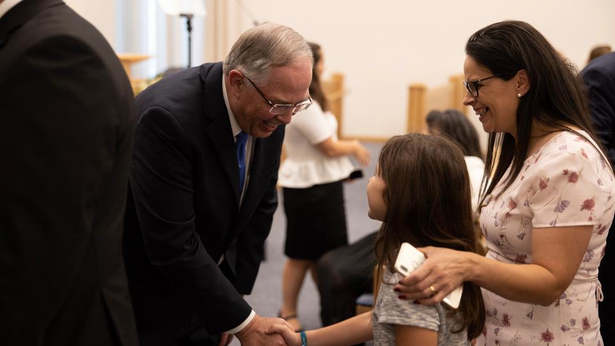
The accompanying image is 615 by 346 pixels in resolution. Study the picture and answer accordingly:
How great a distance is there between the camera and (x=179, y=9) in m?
4.05

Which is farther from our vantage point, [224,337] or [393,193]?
[224,337]

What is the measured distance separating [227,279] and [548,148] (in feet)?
3.19

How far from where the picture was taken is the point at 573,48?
9.84 meters

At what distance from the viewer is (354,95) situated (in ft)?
34.2

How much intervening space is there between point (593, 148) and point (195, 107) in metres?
1.01

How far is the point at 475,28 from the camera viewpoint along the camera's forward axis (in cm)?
985

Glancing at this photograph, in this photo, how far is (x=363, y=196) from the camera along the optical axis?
23.9 ft

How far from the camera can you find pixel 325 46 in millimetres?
10266

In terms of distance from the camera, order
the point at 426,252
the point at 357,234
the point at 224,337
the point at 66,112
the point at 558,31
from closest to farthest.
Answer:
the point at 66,112, the point at 426,252, the point at 224,337, the point at 357,234, the point at 558,31

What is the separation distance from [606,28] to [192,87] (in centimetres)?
923

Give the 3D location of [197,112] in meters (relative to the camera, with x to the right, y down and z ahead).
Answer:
(-0.29, -0.16, 1.85)

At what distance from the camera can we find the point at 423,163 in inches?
63.9

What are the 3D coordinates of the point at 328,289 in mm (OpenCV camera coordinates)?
(107, 581, 3486)

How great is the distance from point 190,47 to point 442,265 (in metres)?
3.17

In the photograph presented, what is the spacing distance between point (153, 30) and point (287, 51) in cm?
588

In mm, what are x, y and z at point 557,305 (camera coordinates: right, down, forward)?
(623, 330, 1752)

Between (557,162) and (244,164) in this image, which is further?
(244,164)

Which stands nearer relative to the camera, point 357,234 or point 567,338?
point 567,338

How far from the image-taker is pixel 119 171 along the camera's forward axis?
4.25 feet

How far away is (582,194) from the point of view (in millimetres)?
1636

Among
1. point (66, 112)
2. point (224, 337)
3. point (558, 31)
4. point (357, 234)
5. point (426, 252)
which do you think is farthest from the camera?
point (558, 31)

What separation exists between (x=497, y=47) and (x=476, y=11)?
28.3 ft
